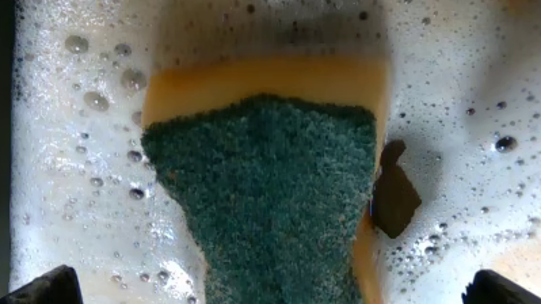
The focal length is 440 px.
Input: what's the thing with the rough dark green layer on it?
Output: a scrubbing sponge
Input: camera to point (41, 291) distance pls
Answer in centimeters. Just the number.
Output: 8
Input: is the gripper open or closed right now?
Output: the gripper is open, with its two tips far apart.
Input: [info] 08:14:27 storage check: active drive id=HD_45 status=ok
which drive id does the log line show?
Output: the log line shows drive id HD_45.
Input: Checking: how far is the sponge at pixel (263, 197) from my camera right now? Answer in centimeters. Just the number.
Output: 9
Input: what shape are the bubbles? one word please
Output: round
Input: Please estimate how far the sponge at pixel (263, 197) lies from point (345, 76). Answer in centimeters. Just the number.
Output: 3
